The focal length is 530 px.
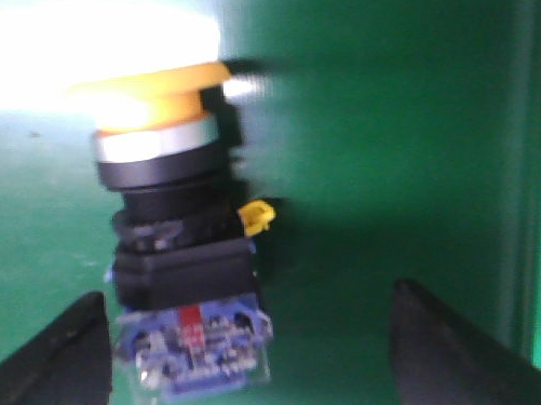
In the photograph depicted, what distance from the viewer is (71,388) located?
90 mm

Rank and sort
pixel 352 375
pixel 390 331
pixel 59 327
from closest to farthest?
pixel 59 327
pixel 390 331
pixel 352 375

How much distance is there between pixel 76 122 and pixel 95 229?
0.099ft

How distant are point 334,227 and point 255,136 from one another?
0.033 m

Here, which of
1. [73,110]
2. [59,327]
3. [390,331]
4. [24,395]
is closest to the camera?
[24,395]

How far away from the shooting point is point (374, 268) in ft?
0.486

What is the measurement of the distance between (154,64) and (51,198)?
0.156ft

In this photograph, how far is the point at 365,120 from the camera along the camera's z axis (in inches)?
5.38

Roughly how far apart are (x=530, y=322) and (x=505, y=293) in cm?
1.1

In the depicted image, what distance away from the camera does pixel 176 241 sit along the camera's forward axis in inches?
4.52

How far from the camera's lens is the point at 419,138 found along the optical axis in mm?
138

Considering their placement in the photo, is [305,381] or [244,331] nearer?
[244,331]

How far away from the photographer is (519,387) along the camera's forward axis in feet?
0.249

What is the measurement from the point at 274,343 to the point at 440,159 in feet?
0.227

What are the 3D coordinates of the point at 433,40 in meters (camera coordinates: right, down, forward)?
(0.039, -0.039, 0.131)

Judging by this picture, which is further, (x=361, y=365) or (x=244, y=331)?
(x=361, y=365)

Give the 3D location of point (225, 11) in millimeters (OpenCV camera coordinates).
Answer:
(-11, -47, 130)

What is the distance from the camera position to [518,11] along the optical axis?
128mm

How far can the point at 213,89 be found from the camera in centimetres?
13.5

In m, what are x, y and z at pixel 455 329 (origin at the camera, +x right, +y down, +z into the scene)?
(0.031, 0.021, 0.092)

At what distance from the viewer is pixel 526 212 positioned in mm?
143

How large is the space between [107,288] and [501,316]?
4.35 inches
